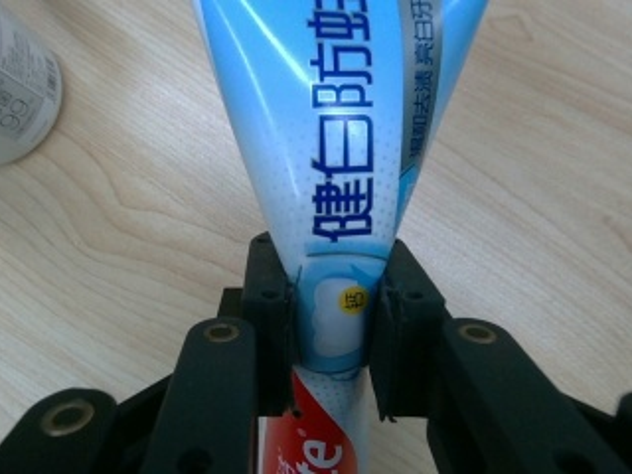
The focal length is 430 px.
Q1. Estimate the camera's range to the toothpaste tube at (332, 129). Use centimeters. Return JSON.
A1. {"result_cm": 7.3}

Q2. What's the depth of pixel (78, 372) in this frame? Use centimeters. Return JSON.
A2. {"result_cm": 18.7}

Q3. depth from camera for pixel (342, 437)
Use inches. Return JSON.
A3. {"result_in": 3.7}

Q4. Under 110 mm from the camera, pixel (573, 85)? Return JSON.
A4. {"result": false}

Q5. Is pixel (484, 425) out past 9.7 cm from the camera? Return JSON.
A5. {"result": false}

